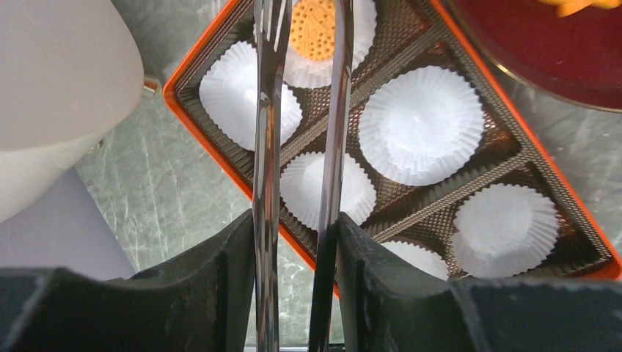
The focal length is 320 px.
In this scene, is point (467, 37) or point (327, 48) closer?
point (467, 37)

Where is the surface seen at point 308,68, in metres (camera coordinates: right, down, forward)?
(-0.001, -0.091, 0.263)

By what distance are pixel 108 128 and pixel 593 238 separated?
35.7 cm

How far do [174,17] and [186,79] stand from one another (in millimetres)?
76

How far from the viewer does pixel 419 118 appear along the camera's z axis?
259mm

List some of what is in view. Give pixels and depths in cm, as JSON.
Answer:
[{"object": "box", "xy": [213, 139], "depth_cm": 27.8}]

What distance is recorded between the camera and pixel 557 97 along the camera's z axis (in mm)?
211

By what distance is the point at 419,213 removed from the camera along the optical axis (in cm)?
25.0

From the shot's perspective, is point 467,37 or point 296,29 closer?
point 467,37

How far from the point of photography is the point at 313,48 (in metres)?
0.254

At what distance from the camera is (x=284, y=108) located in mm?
274

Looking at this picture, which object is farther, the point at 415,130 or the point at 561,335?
the point at 415,130

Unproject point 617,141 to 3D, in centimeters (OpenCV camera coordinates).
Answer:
(22.9, -2.7, 23.4)

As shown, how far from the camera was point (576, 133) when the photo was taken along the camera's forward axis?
9.42 inches

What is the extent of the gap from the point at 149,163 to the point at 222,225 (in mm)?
112

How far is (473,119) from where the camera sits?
9.35 inches

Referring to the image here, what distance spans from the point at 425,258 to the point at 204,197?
24.5cm

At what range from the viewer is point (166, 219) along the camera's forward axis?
397 millimetres
